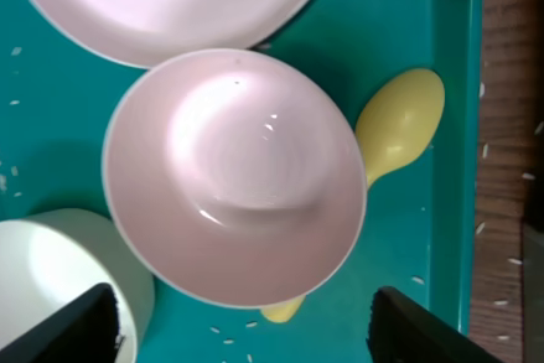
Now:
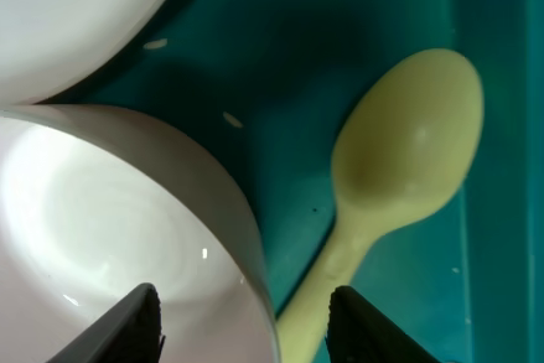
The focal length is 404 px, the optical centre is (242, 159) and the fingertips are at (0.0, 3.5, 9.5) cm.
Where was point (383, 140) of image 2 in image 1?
[387, 117]
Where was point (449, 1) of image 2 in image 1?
[430, 42]
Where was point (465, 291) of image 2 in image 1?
[428, 226]
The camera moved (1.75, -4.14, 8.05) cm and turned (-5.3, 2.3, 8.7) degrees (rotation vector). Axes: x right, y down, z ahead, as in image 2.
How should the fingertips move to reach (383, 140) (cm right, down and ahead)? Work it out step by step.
Match in image 1: (387, 117)
Lens distortion: small
Corrected for the turn = (387, 117) rotated by (5.3, -2.3, -8.7) degrees = (360, 59)
Shift in y = 59 − 140 = -81 px
Pixels from centre = 59 − 159 = -100 px
Depth = (focal length × move down − pixels from centre × move ahead) ÷ shift = (404 × (-4.14) − (-100) × 8.05) ÷ (-81) = (-1672.56 − (-805)) ÷ (-81) = -867.56 ÷ (-81) = 10.7 cm
Right of the camera = (x − centre x) × depth ÷ focal length = (383 − 242) × 10.7 ÷ 404 = 3.7 cm
Down from the camera = (y − centre y) × depth ÷ focal length = (140 − 159) × 10.7 ÷ 404 = -0.5 cm
Offset = (right, down, depth) − fingertips = (3.7, -0.5, 10.7) − (0.0, 3.5, 9.5) = (3.7, -4.0, 1.2) cm
Would the fingertips close on that exact spot? no
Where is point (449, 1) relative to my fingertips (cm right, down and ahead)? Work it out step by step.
Match in image 1: (430, 42)
Lens distortion: small
Corrected for the turn = (430, 42) rotated by (5.3, -2.3, -8.7) degrees = (394, -24)
Shift in x = 394 − 449 = -55 px
Pixels from centre = 394 − 242 = 152 px
Depth = (focal length × move right − pixels from centre × move ahead) ÷ shift = (404 × 1.75 − 152 × 8.05) ÷ (-55) = (707 − 1223.6) ÷ (-55) = -516.6 ÷ (-55) = 9.4 cm
Right of the camera = (x − centre x) × depth ÷ focal length = (449 − 242) × 9.4 ÷ 404 = 4.8 cm
Down from the camera = (y − centre y) × depth ÷ focal length = (1 − 159) × 9.4 ÷ 404 = -3.7 cm
Offset = (right, down, depth) − fingertips = (4.8, -3.7, 9.4) − (0.0, 3.5, 9.5) = (4.8, -7.2, -0.1) cm
Would the fingertips close on that exact spot? no
